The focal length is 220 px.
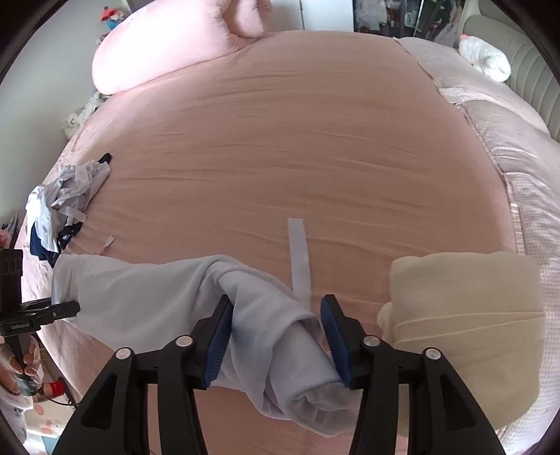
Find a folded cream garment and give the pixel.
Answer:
(465, 332)

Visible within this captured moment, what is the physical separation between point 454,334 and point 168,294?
0.594ft

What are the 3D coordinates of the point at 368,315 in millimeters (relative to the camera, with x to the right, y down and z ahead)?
(74, 59, 162)

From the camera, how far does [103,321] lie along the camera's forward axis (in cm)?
15.8

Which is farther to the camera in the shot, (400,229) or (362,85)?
(362,85)

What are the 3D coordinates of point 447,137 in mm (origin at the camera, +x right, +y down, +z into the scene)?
(267, -169, 237)

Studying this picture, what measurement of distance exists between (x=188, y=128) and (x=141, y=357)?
381mm

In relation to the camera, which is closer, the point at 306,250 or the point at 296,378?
the point at 296,378

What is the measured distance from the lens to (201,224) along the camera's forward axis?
228mm

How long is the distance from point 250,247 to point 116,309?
0.151 meters

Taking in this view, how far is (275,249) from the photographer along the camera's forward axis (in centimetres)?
20.2

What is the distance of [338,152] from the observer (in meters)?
0.243

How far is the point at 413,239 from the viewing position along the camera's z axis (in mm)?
184

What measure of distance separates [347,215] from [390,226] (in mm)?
46

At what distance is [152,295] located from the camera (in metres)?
0.150

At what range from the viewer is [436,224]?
185mm

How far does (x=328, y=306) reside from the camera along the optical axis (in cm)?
10.4

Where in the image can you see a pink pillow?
(168,42)

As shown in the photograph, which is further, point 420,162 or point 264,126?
point 264,126
